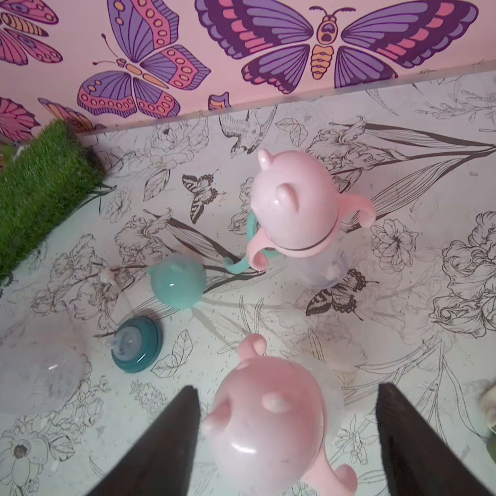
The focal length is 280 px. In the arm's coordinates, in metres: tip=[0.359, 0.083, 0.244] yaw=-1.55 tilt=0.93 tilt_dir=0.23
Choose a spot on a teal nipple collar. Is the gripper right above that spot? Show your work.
Teal nipple collar: pixel (137, 344)
Where the gripper would land: (347, 391)
Error right in the picture: about -0.259 m
Error up in the picture: about 0.048 m
Picture right, in the arm's axes = (cos(yaw), sin(yaw)) = (cos(-1.55), sin(-1.55)) = (0.021, -1.000)
Picture up, in the arm's axes = (-sin(yaw), cos(yaw)) = (1.000, 0.021)
Move = error right * picture right + error up * picture up = -0.259 * (0.021, -1.000) + 0.048 * (1.000, 0.021) = (0.043, 0.260) m
Goal = tip + move = (0.359, 0.083) + (0.043, 0.260) = (0.402, 0.343) m
Length of the move = sqrt(0.043^2 + 0.260^2) = 0.264 m
Lined up (within 0.02 m)? 0.264 >= 0.02, so no
